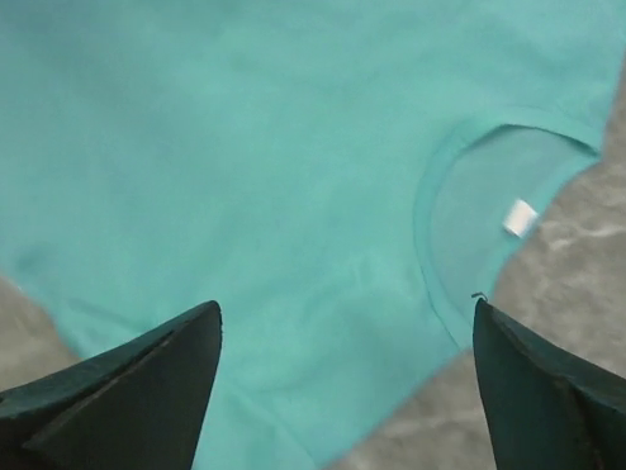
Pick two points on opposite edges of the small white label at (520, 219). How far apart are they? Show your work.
Actual span ≈ 2.4 cm
Edge pixels: (513, 234), (528, 204)
Span in the image = √((528 - 513)² + (234 - 204)²) = 34 px
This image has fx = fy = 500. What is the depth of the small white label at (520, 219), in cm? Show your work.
Distance from the camera = focal length × actual span / span in the image = 500 × 2.4 / 34 = 35.3 cm
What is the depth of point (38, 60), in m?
0.28
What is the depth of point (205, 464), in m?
0.29
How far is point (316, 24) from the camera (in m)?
0.32
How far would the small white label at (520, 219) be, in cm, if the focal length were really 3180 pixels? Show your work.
Distance from the camera = focal length × actual span / span in the image = 3180 × 2.4 / 34 = 224.5 cm
